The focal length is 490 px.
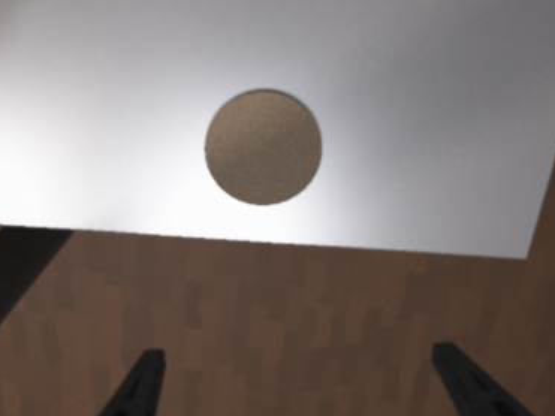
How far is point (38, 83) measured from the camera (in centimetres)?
35.7

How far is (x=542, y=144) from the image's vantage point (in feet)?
1.29

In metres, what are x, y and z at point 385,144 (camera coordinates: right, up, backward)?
(0.084, 0.050, -0.388)

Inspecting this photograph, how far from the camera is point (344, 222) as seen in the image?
0.41 m

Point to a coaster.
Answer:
(262, 148)

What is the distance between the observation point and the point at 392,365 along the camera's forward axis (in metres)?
1.24

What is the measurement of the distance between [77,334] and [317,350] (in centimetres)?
57.8

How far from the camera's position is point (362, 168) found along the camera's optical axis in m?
0.40

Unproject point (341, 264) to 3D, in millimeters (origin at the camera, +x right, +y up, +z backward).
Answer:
(143, -124, -1121)

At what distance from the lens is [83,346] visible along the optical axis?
1.18 meters

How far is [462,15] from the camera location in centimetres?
35.3

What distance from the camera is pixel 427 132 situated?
15.19 inches
